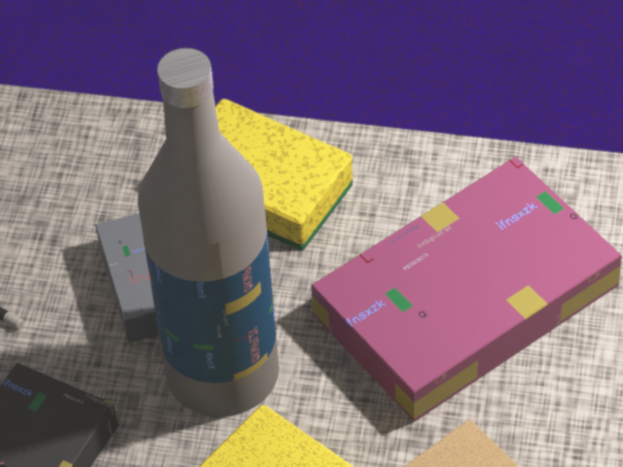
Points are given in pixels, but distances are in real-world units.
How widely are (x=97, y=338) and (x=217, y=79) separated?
4.627 ft

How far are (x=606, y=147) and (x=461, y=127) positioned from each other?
182 mm

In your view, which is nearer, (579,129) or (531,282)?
(531,282)

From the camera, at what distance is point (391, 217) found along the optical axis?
5.240 ft

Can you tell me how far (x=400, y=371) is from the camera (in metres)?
1.475

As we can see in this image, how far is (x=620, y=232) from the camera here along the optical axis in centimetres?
158.1

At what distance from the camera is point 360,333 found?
4.903 feet

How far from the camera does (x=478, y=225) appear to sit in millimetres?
1545

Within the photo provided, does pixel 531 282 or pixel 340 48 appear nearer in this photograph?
pixel 531 282

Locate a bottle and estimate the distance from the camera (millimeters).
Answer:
(207, 252), 1360 millimeters

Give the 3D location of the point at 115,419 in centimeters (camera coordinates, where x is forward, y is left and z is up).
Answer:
(149.1, 12.8, -12.2)

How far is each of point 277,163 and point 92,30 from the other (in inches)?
56.78

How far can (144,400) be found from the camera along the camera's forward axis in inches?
59.52

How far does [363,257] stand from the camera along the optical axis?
1.532 metres

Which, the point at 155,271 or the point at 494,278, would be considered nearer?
the point at 155,271

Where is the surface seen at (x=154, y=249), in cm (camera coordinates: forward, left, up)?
(137.9, 9.5, -1.0)

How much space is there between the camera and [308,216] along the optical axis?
1.562 metres

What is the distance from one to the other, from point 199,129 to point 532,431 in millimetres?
332
